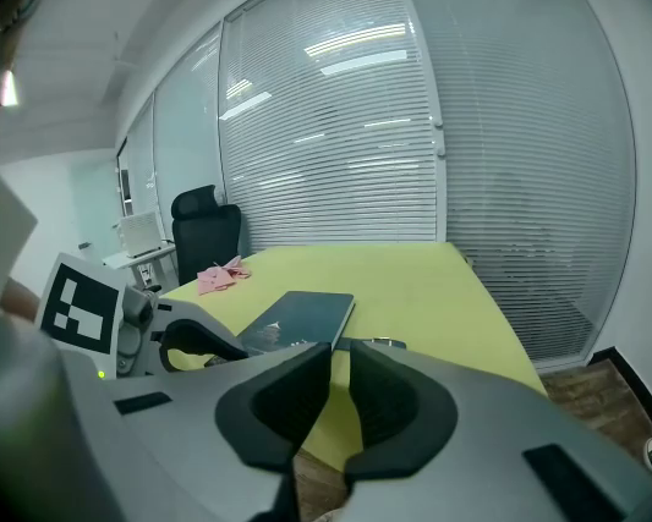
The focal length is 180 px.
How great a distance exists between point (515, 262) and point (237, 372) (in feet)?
2.913

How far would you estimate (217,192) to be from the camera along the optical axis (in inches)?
35.12

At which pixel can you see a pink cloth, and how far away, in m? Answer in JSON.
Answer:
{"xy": [220, 275], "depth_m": 0.510}

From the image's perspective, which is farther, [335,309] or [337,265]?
[337,265]

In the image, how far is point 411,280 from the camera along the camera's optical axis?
36.5 cm

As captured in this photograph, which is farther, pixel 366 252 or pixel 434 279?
pixel 366 252

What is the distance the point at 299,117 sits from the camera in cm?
65.5

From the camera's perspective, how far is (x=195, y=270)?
3.147 feet

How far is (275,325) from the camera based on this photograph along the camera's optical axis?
27.2 centimetres

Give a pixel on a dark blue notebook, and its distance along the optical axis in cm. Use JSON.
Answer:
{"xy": [302, 313], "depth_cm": 29.3}

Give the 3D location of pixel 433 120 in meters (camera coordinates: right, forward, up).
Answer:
(0.357, 0.463, 0.479)

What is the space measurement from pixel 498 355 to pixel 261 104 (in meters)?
1.141

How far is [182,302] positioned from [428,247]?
2.076ft

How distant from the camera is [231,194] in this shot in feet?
3.082

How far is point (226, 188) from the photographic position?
0.941 metres

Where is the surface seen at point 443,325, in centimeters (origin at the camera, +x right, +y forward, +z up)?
(16.2, 22.2, -9.4)

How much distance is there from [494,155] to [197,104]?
1640 mm

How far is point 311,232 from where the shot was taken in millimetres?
808

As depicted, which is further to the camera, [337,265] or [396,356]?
[337,265]
